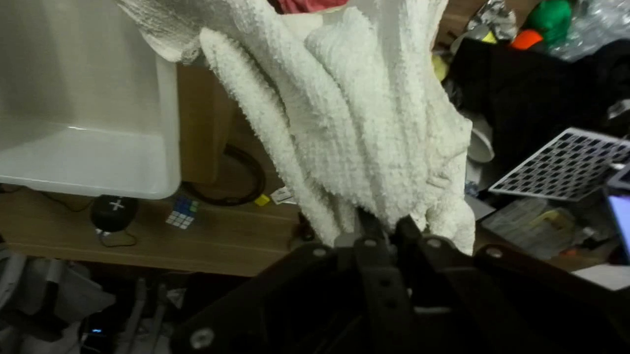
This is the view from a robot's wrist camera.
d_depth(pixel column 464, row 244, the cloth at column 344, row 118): 2.5 cm
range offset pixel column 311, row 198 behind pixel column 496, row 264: 3.7 cm
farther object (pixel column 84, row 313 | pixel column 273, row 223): pixel column 84, row 313
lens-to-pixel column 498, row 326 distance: 7.9 cm
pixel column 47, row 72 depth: 42.8 cm
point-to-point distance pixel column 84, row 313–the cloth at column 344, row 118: 211.4 cm
